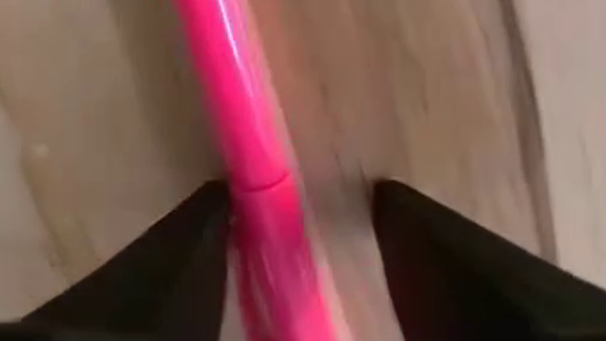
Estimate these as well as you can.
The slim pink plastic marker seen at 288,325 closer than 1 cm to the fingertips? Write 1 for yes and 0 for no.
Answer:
0
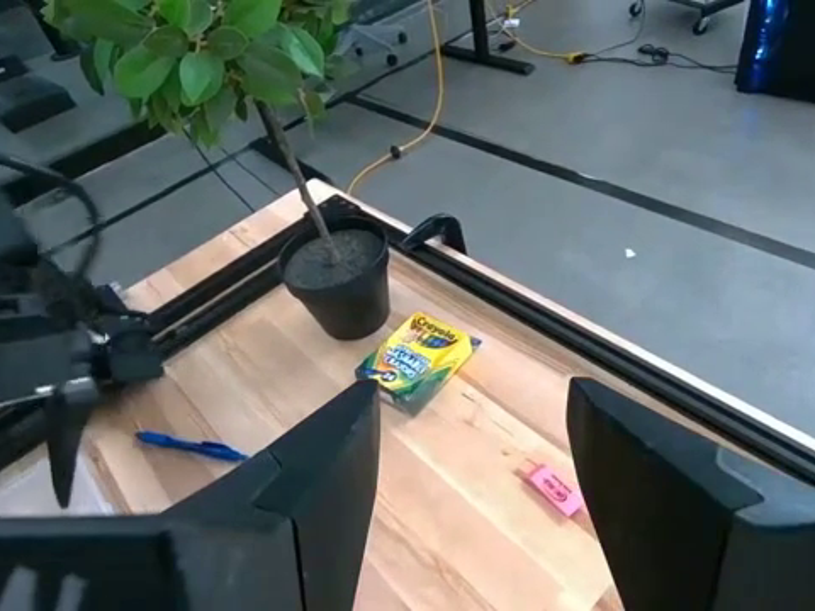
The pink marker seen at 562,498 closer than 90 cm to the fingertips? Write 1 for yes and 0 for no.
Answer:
1
